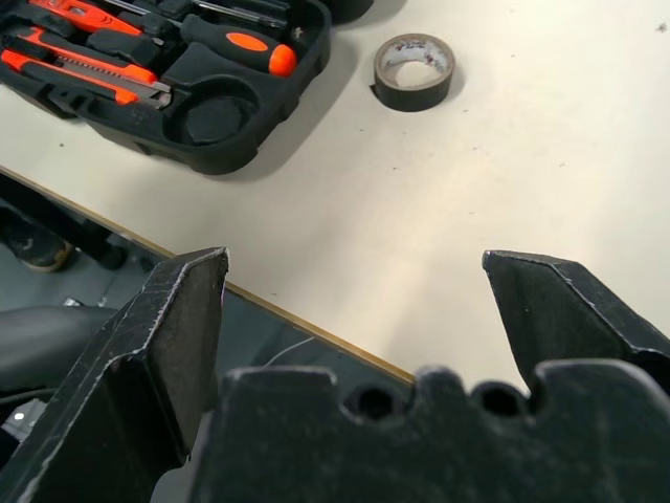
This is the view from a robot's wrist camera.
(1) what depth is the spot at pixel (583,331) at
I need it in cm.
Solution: About 6.7 cm.
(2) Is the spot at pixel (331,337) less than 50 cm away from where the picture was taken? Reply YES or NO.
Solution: YES
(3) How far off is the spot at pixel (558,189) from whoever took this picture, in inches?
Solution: Maybe 8.8 in.
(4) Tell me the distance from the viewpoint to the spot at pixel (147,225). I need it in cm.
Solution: That's 24.3 cm.
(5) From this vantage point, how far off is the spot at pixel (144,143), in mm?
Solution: Roughly 244 mm from the viewpoint.
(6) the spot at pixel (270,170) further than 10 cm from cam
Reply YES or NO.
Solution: YES
